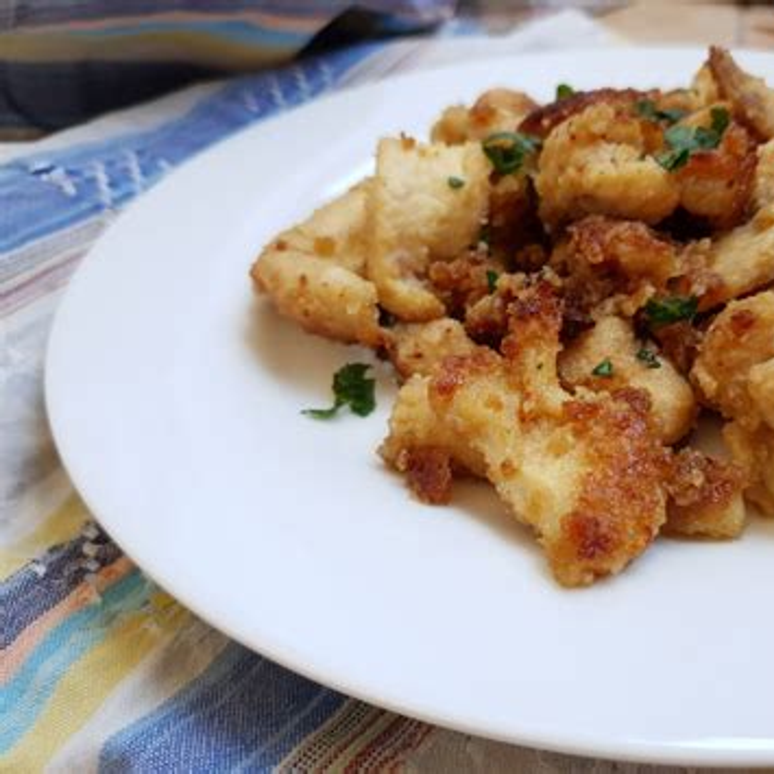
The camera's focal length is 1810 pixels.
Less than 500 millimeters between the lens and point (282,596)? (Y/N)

Y

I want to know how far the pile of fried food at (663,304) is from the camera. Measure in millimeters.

386 millimeters, roughly.

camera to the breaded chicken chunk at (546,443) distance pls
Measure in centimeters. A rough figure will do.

Its depth is about 36 centimeters.

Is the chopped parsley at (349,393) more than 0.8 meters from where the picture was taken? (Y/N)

N

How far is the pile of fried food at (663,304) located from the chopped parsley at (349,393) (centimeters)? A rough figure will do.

I'd say 7 centimeters.

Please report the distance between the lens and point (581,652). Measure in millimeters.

326 millimeters.

